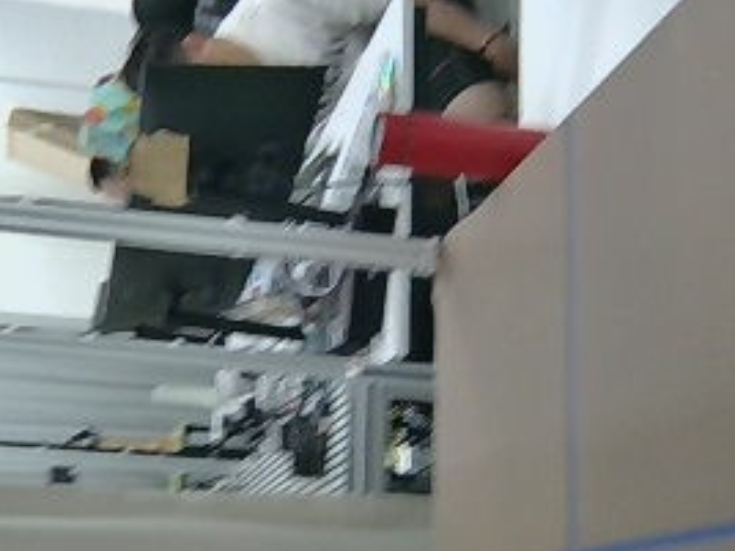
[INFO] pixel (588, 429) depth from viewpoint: 1079 mm
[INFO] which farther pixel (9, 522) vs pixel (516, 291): pixel (9, 522)
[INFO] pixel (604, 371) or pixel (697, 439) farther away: pixel (604, 371)
